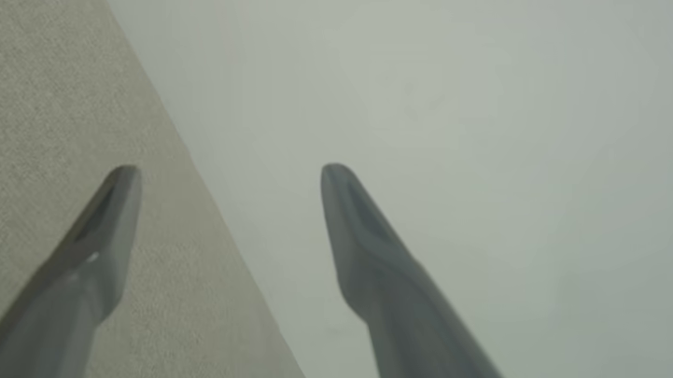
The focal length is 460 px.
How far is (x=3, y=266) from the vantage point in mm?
185

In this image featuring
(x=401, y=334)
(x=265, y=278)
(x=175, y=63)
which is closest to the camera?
(x=401, y=334)

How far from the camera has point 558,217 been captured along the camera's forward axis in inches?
33.79

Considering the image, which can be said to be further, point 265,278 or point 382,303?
point 265,278

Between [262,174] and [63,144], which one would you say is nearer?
[63,144]

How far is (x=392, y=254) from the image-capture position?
82mm

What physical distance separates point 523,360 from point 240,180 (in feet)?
2.497

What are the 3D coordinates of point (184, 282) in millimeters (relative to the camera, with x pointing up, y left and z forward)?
(-75, 121, 356)

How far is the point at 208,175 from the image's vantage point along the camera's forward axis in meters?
0.717

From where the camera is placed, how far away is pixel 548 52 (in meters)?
0.673

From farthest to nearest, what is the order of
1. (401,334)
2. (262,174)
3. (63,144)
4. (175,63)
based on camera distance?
(262,174)
(175,63)
(63,144)
(401,334)

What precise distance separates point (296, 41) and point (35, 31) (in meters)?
0.401

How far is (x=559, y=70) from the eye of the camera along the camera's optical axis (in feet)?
2.269

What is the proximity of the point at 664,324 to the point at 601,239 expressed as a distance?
31.8 centimetres

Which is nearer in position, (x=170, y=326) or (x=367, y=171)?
(x=170, y=326)

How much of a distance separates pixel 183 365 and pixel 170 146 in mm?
190

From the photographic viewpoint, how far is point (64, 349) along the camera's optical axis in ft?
0.209

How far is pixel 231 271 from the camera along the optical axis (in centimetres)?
47.4

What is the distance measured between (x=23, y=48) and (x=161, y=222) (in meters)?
0.162

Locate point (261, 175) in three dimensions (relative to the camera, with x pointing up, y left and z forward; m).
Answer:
(0.021, 0.121, 0.734)

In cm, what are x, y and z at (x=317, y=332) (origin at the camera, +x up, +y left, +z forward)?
(-29.8, 4.3, 98.6)

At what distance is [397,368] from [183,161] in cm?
39.2

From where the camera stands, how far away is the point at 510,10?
62.9 cm
